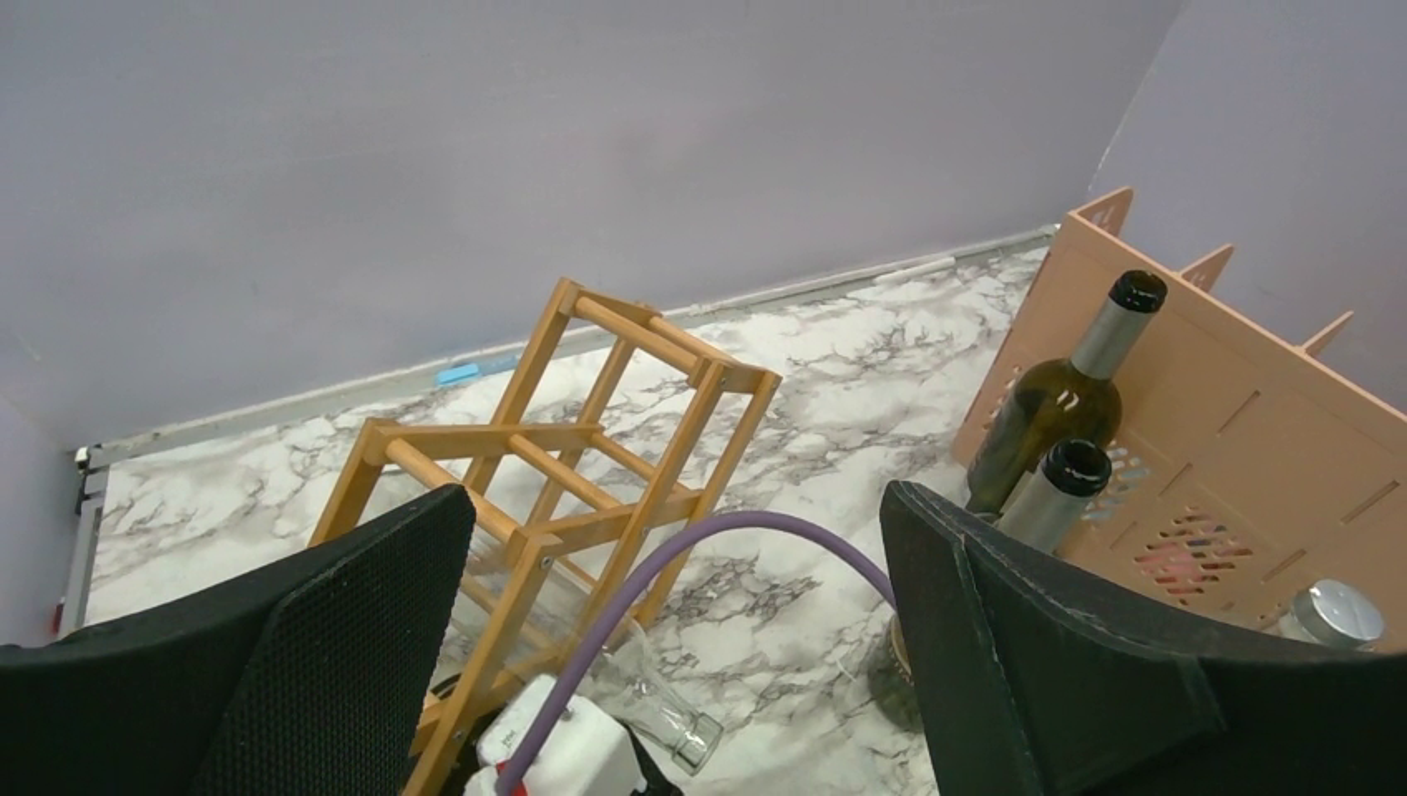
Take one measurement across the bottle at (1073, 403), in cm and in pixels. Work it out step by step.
Actual span: about 6.8 cm
Opposite edges: (1036, 366), (1110, 440)
Span in pixels = sqrt((1110 - 1036)^2 + (440 - 366)^2) = 105 px
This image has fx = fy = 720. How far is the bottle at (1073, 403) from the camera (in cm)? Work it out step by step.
Distance from the camera = focal length * actual span / span in pixels = 720 * 6.8 / 105 = 46.6 cm
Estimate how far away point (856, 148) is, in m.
0.761
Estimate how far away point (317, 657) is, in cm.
8.8
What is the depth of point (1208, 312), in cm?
44.5
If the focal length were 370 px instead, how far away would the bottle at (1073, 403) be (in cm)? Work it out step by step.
Distance from the camera = focal length * actual span / span in pixels = 370 * 6.8 / 105 = 24.0 cm
